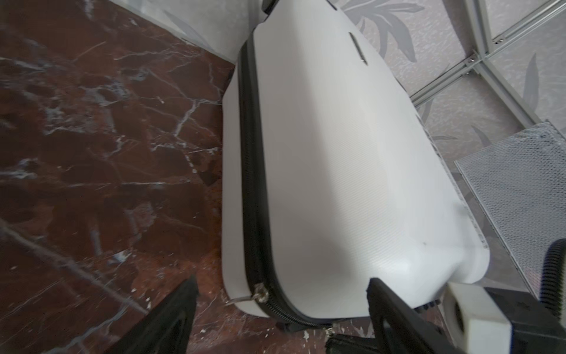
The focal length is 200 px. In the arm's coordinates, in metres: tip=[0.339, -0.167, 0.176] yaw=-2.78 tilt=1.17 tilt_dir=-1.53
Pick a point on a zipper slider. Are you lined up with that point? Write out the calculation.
Zipper slider: pixel (260, 295)
Spot straight below the gripper: (181, 309)
Offset right in the picture ≈ 0.028 m
Offset up in the picture ≈ 0.004 m
Picture right, in the arm's axes = (cos(yaw), sin(yaw)) = (cos(-2.78), sin(-2.78)) = (-0.935, -0.354)
Picture up, in the arm's axes = (-sin(yaw), cos(yaw)) = (0.354, -0.935)
Move = offset right × picture right + offset up × picture up = 0.028 × (-0.935, -0.354) + 0.004 × (0.354, -0.935) = (-0.025, -0.014) m
New position = tip + move = (0.339, -0.167) + (-0.025, -0.014) = (0.314, -0.181) m
Distance to move = √((-0.025)² + (-0.014)²) = 0.029 m
Lined up (within 0.02 m)? 0.029 ≥ 0.02, so no
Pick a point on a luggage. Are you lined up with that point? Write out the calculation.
Luggage: pixel (345, 207)
Spot straight below the gripper: (181, 309)
Offset right in the picture ≈ 0.039 m
Offset up in the picture ≈ 0.045 m
Picture right, in the arm's axes = (cos(yaw), sin(yaw)) = (cos(-2.78), sin(-2.78)) = (-0.935, -0.354)
Picture up, in the arm's axes = (-sin(yaw), cos(yaw)) = (0.354, -0.935)
Move = offset right × picture right + offset up × picture up = 0.039 × (-0.935, -0.354) + 0.045 × (0.354, -0.935) = (-0.021, -0.056) m
New position = tip + move = (0.339, -0.167) + (-0.021, -0.056) = (0.318, -0.223) m
Distance to move = √((-0.021)² + (-0.056)²) = 0.060 m
Lined up (within 0.02 m)? 0.060 ≥ 0.02, so no
